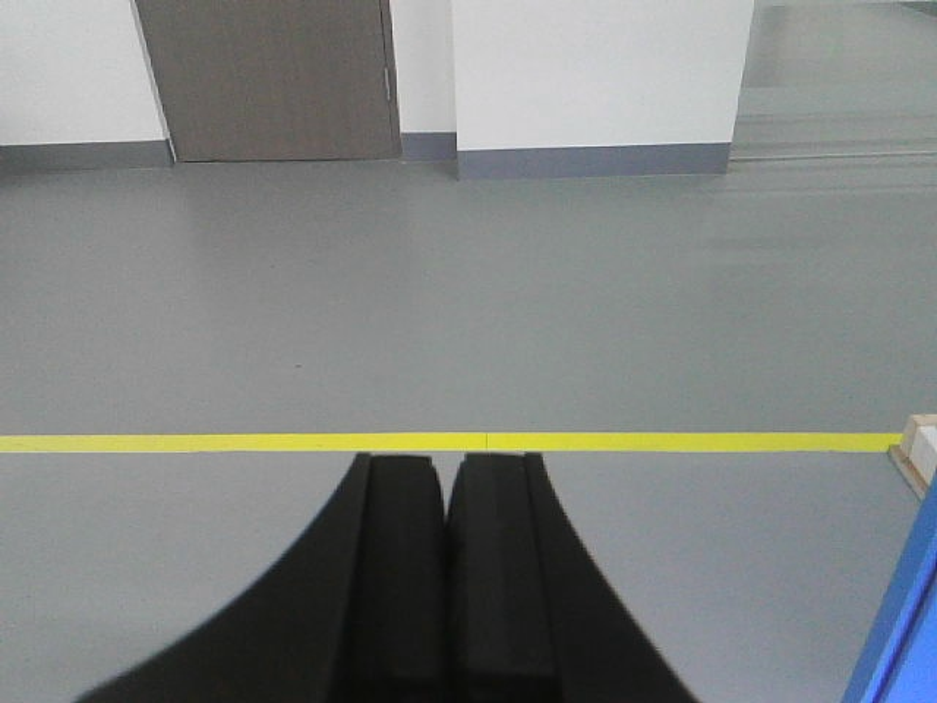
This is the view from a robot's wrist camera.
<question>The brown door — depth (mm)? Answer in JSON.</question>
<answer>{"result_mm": 2766}</answer>
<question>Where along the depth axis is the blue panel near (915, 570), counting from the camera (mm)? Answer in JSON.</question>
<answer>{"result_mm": 577}</answer>
